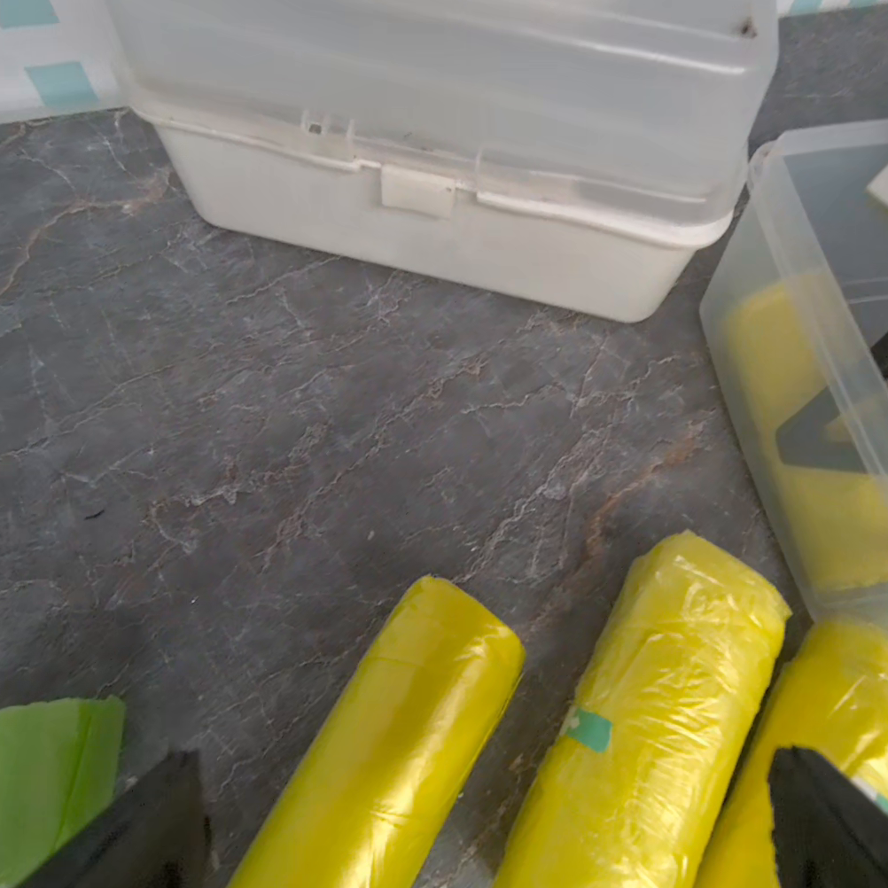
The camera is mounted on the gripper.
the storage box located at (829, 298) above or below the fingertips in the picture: above
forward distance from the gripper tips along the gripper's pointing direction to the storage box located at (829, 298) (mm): 152
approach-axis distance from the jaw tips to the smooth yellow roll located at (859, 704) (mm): 87
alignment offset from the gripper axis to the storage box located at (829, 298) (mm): 126 to the right, 39 up
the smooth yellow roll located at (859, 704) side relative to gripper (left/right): right
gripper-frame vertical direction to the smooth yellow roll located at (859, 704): down
